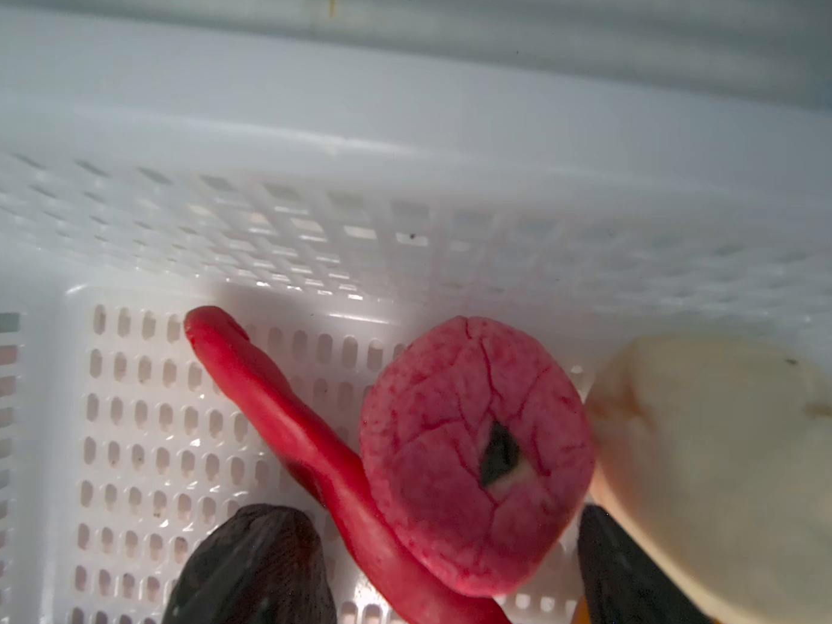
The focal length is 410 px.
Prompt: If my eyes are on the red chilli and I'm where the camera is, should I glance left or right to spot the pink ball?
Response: right

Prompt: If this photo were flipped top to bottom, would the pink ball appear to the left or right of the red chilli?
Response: right

